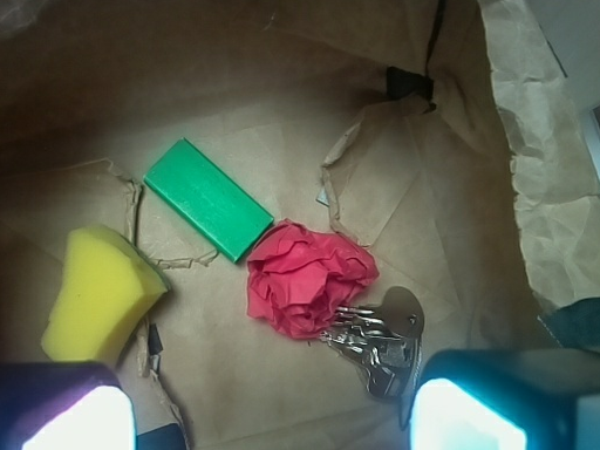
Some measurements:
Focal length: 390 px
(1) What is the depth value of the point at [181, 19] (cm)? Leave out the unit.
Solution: 15.9
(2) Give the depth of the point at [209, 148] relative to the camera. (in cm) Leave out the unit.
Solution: 20.4
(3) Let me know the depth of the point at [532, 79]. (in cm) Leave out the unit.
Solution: 10.8
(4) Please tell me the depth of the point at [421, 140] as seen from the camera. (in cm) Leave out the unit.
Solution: 21.4
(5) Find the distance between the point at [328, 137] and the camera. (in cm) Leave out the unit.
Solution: 21.4
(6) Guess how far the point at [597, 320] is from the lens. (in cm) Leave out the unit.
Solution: 10.1
